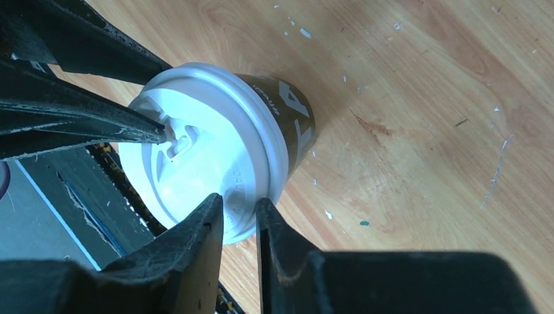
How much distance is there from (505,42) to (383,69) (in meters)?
0.059

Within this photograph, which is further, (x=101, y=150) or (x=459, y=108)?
(x=101, y=150)

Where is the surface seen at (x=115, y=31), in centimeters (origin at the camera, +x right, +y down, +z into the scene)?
(-6.8, -5.2, 13.6)

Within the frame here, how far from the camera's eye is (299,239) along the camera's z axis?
9.4cm

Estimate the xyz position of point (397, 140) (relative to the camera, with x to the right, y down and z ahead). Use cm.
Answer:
(7.3, -1.0, 21.2)

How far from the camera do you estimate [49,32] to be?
0.422ft

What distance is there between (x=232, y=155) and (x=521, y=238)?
0.175 meters

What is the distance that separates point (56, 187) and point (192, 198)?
32.4 cm

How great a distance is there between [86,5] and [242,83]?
6.8 cm

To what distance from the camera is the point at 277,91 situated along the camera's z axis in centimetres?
19.7

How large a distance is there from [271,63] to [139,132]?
119 mm

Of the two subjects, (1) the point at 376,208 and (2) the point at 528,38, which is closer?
(2) the point at 528,38

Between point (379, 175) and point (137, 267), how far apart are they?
0.181 m

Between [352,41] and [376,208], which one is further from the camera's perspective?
[376,208]

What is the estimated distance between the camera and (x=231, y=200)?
0.146m

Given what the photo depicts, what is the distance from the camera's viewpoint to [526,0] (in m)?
0.170

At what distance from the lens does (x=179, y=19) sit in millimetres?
252

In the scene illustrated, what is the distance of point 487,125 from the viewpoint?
0.626 ft

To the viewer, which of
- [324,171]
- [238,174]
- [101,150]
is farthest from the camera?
[101,150]

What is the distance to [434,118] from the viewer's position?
0.200 meters

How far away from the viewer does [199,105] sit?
0.443 ft

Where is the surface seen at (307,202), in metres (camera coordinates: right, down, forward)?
(0.022, 0.034, 0.251)

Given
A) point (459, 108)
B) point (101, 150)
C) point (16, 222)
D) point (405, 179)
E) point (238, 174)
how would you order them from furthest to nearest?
1. point (16, 222)
2. point (101, 150)
3. point (405, 179)
4. point (459, 108)
5. point (238, 174)
